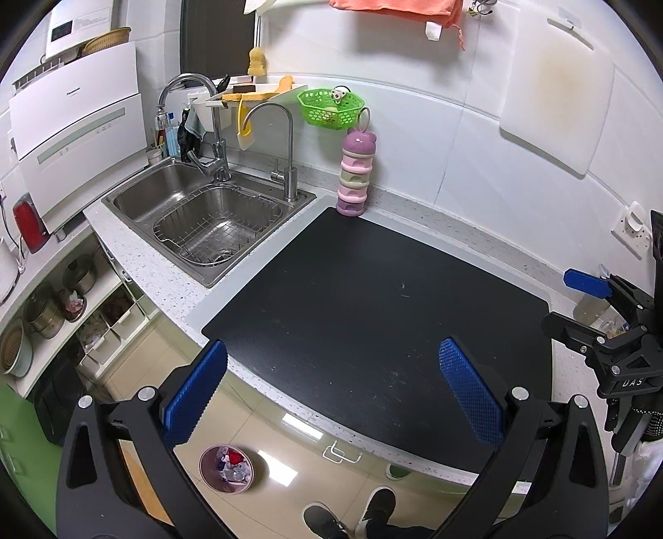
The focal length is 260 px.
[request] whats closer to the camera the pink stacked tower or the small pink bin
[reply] Pretty sure it's the pink stacked tower.
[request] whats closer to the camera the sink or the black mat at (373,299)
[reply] Pretty sure it's the black mat.
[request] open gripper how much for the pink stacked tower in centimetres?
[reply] The pink stacked tower: about 7.3 cm.
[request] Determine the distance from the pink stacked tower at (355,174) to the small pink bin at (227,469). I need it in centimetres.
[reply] Just about 115.5 cm.
